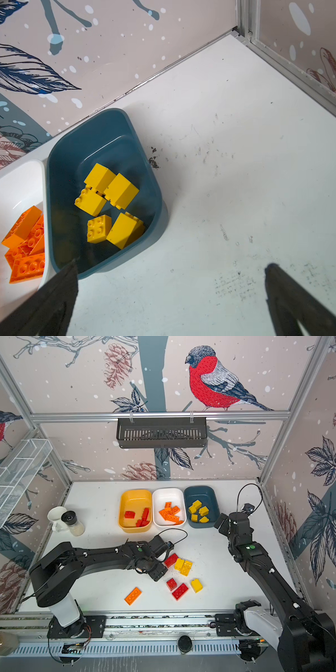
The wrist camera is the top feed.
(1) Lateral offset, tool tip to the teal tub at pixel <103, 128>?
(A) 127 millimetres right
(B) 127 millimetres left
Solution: B
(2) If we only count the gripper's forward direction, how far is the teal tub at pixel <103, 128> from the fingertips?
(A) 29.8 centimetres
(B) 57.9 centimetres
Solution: A
